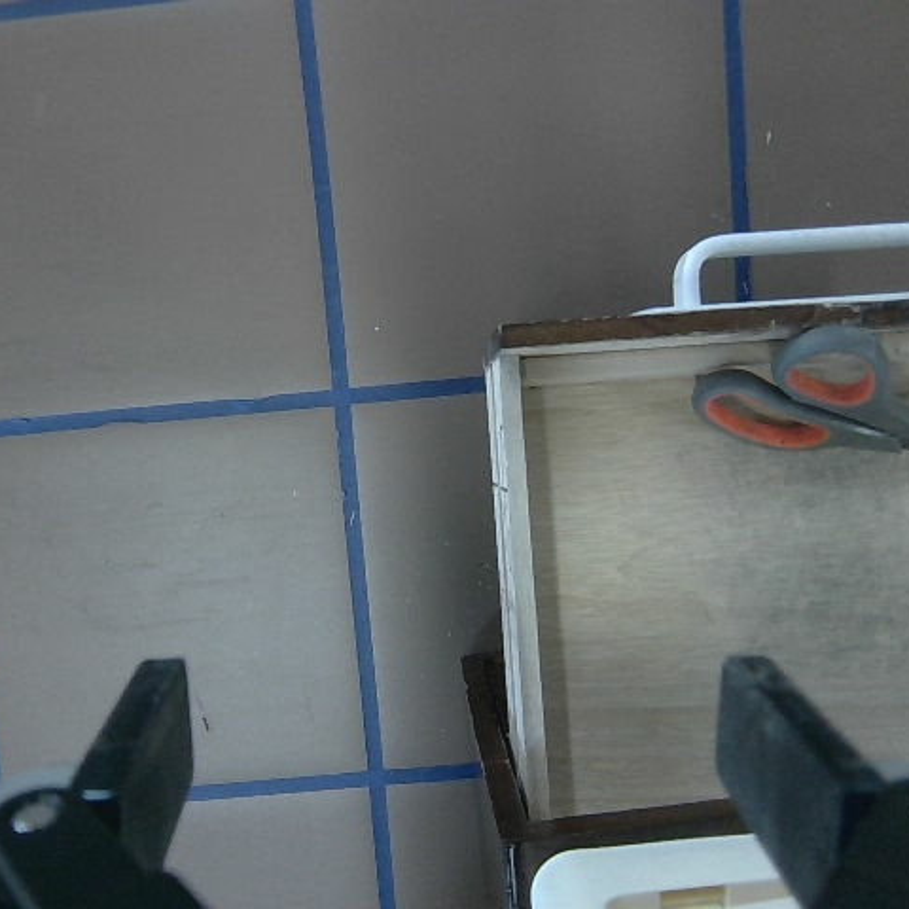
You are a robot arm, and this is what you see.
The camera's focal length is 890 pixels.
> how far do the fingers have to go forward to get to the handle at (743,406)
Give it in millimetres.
about 234 millimetres
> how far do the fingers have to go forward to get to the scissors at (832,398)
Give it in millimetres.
about 218 millimetres
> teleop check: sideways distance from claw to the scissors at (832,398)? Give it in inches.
right by 6.5 inches
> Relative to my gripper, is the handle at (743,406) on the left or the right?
right
